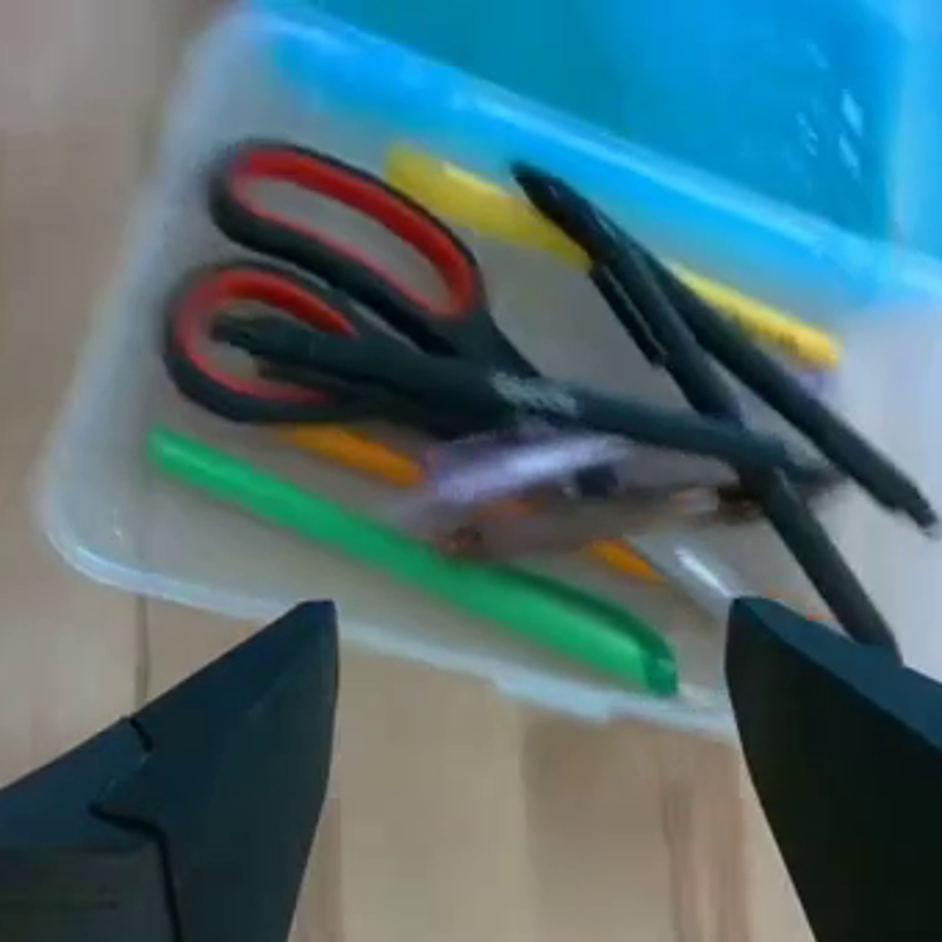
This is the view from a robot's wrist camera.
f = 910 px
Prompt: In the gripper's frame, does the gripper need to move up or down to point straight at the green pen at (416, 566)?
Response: Down

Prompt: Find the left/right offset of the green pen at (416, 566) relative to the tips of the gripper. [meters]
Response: Left by 0.023 m

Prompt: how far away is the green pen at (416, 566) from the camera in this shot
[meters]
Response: 0.208 m

